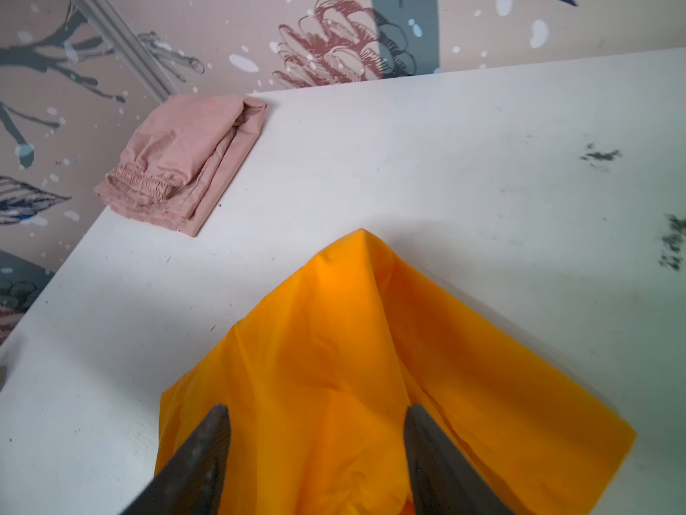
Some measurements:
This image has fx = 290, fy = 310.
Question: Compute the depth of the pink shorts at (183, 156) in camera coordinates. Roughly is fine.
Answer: Around 0.46m.

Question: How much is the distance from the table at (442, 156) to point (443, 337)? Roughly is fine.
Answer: Around 0.20m.

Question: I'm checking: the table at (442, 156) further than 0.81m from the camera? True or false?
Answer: False.

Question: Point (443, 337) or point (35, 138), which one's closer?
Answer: Point (443, 337).

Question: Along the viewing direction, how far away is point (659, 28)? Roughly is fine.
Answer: Around 0.33m.

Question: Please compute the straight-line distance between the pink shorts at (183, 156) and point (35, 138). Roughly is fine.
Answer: Around 0.33m.

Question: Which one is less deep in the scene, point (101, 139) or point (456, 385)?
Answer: Point (456, 385).

